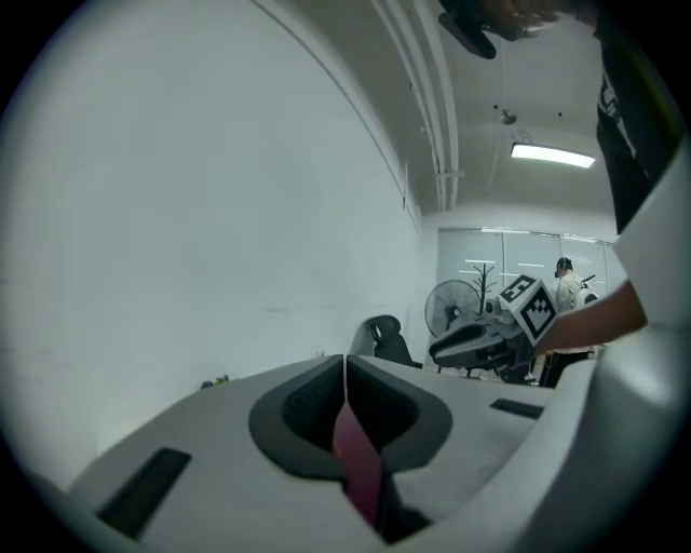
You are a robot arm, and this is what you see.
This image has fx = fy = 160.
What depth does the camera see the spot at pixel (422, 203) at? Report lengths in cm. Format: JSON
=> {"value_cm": 268.1}
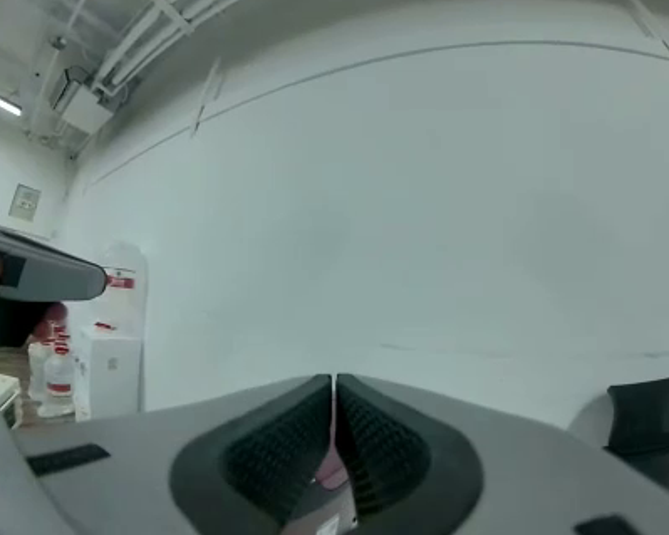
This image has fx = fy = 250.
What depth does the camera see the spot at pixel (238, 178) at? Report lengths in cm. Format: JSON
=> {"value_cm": 107.6}
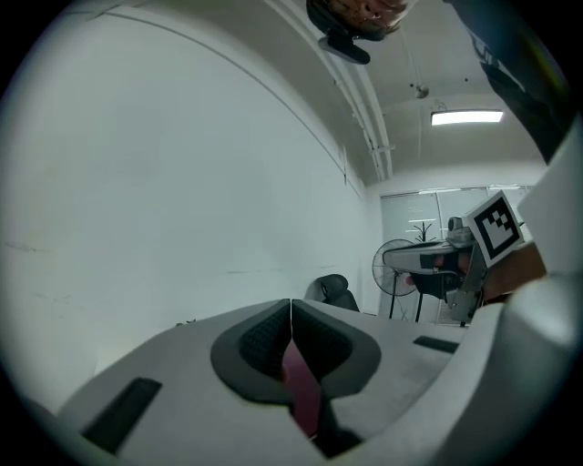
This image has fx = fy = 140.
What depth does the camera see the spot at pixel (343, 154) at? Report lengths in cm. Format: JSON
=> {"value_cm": 170.0}
